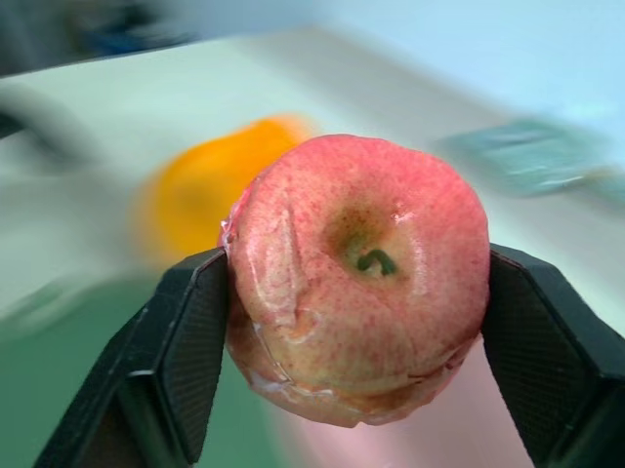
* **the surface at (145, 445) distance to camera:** 0.062 m.
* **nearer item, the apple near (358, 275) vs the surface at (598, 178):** The apple near (358, 275).
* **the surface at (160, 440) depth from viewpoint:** 0.063 m.
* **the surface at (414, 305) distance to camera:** 0.077 m.
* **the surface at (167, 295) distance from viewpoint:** 0.071 m.
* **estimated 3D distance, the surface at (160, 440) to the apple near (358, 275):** 0.048 m.
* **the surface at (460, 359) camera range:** 0.083 m.
